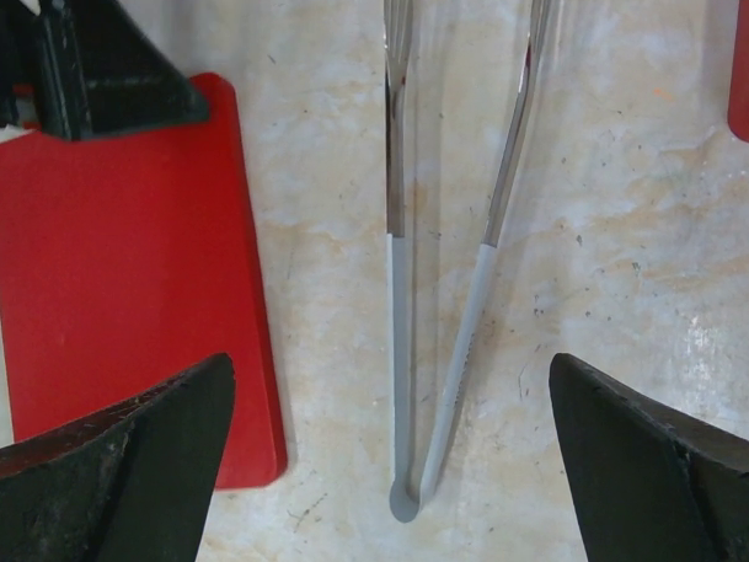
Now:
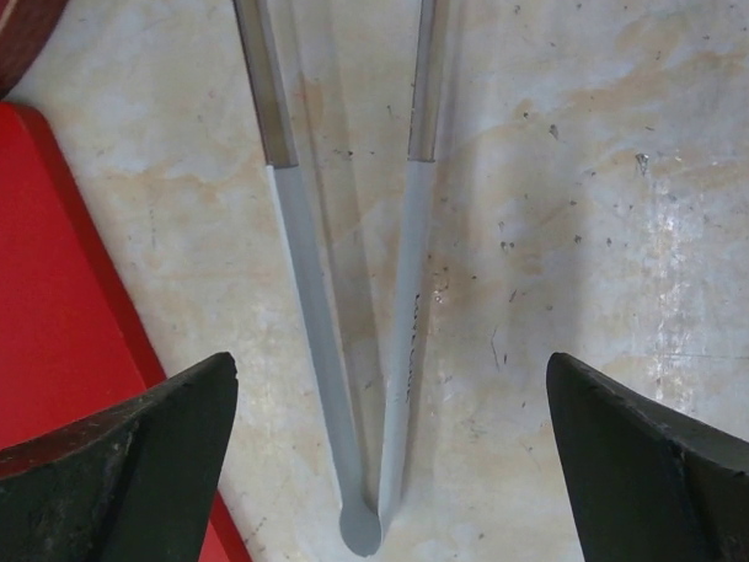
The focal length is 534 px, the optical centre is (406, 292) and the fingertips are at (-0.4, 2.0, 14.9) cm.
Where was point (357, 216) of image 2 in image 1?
[437, 277]
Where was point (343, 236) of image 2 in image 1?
[425, 289]
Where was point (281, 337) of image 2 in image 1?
[366, 355]
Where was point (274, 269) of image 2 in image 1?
[373, 306]
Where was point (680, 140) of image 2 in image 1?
[663, 257]
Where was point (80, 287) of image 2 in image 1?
[232, 297]
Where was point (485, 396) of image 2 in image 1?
[509, 418]
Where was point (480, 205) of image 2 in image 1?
[522, 282]
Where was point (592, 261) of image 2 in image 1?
[596, 330]
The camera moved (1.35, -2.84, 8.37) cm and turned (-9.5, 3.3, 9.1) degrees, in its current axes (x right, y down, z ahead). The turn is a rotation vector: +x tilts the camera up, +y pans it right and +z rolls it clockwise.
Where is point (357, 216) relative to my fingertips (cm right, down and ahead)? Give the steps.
Match in image 1: (437, 277)
Lens distortion: small
With the camera's turn undone = (437, 277) rotated by (9.5, -3.3, -9.1) degrees = (397, 185)
Shift in x = 397 - 357 = 40 px
Pixels from centre = 397 - 406 = -9 px
Depth = (focal length * move right - pixels from centre * move ahead) / shift = (534 * 1.35 - (-9) * 8.37) / 40 = (720.9 - (-75.33)) / 40 = 796.23 / 40 = 19.9 cm
Right of the camera = (x - centre x) * depth / focal length = (357 - 406) * 19.9 / 534 = -1.8 cm
Down from the camera = (y - centre y) * depth / focal length = (216 - 292) * 19.9 / 534 = -2.8 cm
From the fingertips = (right, down, depth) - fingertips = (-1.8, -2.8, 19.9) - (-0.4, 2.0, 14.9) = (-1.4, -4.8, 5.0) cm
Between the fingers? no
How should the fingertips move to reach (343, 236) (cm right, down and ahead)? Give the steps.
Match in image 1: (425, 289)
Lens distortion: small
With the camera's turn undone = (425, 289) rotated by (9.5, -3.3, -9.1) degrees = (387, 199)
Shift in x = 387 - 343 = 44 px
Pixels from centre = 387 - 406 = -19 px
Depth = (focal length * move right - pixels from centre * move ahead) / shift = (534 * 1.35 - (-19) * 8.37) / 44 = (720.9 - (-159.03)) / 44 = 879.93 / 44 = 20.0 cm
Right of the camera = (x - centre x) * depth / focal length = (343 - 406) * 20.0 / 534 = -2.4 cm
Down from the camera = (y - centre y) * depth / focal length = (236 - 292) * 20.0 / 534 = -2.1 cm
From the fingertips = (right, down, depth) - fingertips = (-2.4, -2.1, 20.0) - (-0.4, 2.0, 14.9) = (-2.0, -4.1, 5.1) cm
Between the fingers? no
